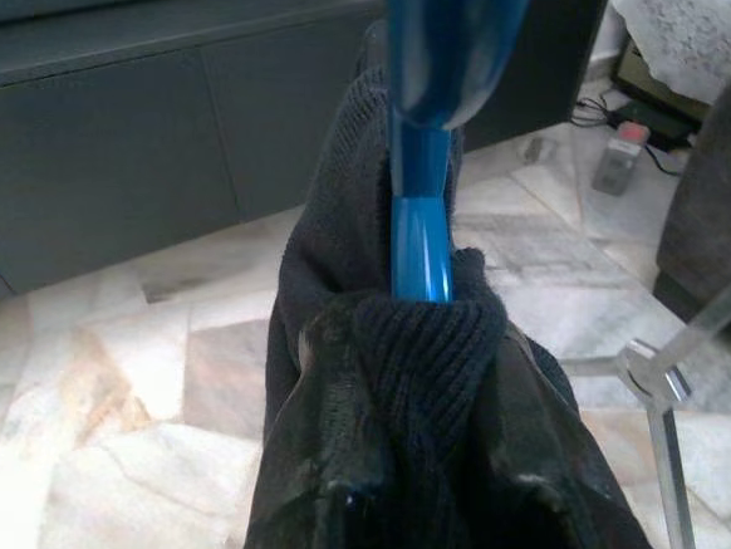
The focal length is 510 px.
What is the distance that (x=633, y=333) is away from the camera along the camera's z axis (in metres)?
0.98

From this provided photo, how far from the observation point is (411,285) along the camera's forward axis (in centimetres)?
7.3

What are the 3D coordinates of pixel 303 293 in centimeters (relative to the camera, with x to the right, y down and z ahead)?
(-1.4, 0.4, 11.6)

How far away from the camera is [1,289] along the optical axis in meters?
0.77

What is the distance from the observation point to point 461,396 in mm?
62

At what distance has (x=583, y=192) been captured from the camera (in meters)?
1.29

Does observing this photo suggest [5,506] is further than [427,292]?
Yes

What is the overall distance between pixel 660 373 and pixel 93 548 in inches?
31.48

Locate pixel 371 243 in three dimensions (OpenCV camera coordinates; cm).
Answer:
(0.1, -0.6, 9.0)

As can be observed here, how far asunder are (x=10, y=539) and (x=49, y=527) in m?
0.05

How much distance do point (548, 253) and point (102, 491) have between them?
0.97 meters

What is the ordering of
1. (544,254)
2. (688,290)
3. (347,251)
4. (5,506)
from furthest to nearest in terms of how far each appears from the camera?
(544,254) > (688,290) > (5,506) > (347,251)

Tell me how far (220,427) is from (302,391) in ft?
2.85

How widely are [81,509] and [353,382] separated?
90.4 centimetres

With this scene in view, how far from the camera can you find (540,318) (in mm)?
1010

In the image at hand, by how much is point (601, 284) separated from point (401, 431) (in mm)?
1129

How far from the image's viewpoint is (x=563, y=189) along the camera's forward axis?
129.7cm

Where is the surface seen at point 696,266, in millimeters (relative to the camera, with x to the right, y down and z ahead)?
(596, -14, 915)

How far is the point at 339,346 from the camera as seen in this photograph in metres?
0.07

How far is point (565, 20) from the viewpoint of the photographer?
915mm

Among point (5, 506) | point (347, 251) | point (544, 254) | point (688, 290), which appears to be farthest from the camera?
point (544, 254)

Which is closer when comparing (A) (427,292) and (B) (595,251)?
(A) (427,292)

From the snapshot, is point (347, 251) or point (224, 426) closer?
point (347, 251)
